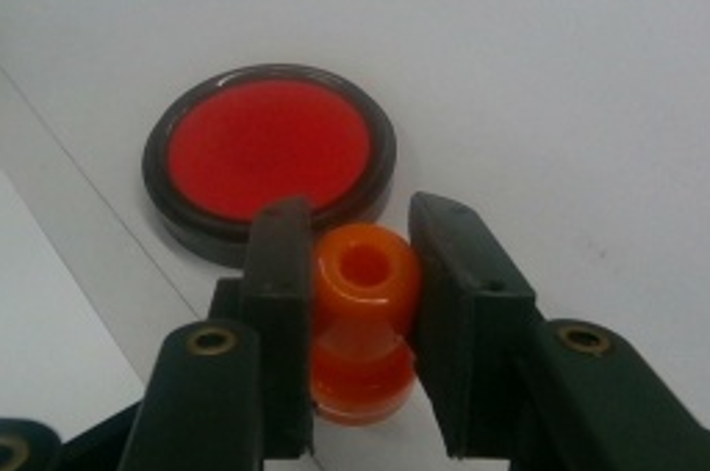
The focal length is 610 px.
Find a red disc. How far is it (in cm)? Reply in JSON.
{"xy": [270, 142], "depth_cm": 16.7}
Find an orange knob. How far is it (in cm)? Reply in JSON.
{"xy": [353, 389], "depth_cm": 9.3}
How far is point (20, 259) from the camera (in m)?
0.160
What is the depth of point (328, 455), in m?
0.123
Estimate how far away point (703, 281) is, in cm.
14.3
